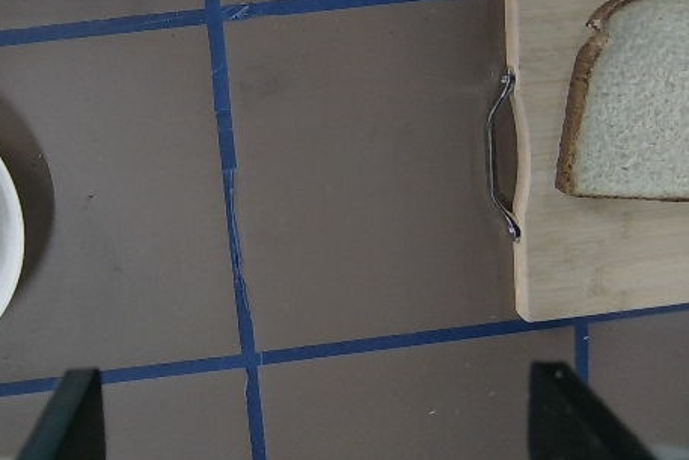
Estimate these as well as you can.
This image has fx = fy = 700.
(1) How distant is the bread @ column 656, row 68 from the gripper fingertips?
Solution: 38.4 centimeters
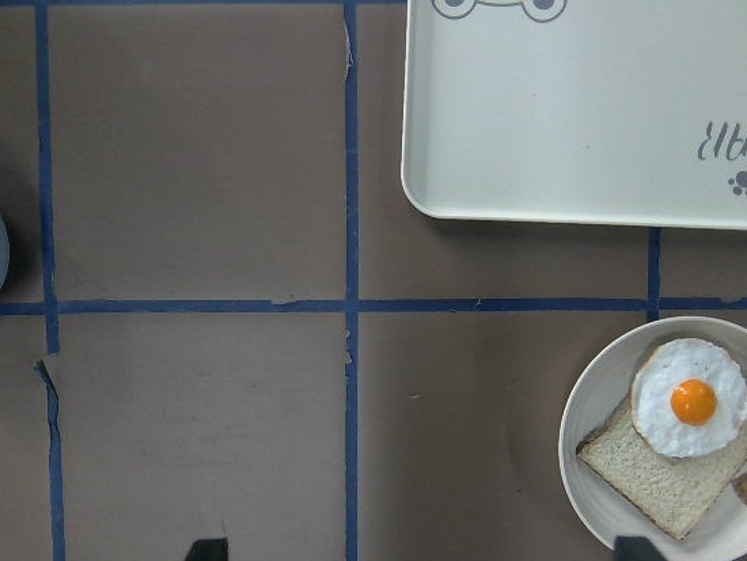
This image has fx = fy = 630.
(2) How distant is the bread @ column 675, row 489 from the gripper fingertips?
Solution: 41.2 centimeters
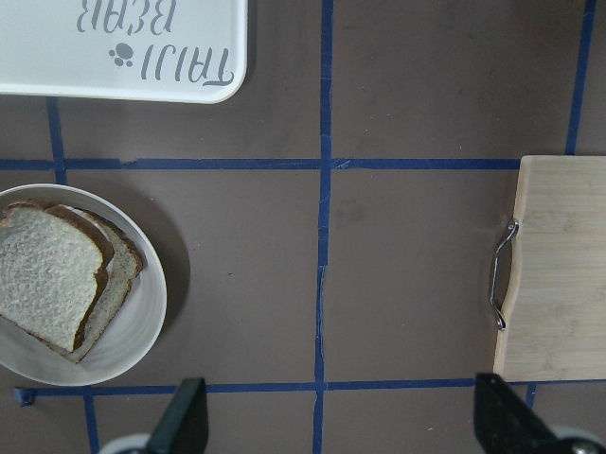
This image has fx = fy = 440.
(3) How distant is the plate @ column 133, row 330 from the gripper fingertips?
Solution: 33.7 centimeters
